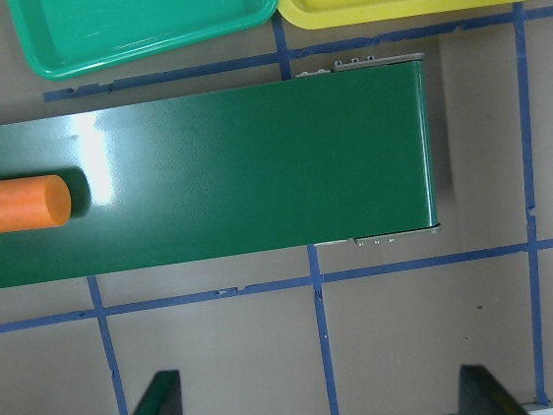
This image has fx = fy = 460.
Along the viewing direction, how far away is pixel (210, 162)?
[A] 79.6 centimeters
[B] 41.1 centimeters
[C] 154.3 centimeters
B
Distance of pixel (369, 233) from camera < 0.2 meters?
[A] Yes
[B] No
B
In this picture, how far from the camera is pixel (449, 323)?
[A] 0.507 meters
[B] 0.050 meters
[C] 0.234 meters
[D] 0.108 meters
A
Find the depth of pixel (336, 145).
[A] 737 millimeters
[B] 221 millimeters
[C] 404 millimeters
C
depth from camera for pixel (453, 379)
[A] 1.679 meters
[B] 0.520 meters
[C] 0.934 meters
B
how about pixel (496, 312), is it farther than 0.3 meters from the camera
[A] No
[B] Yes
B
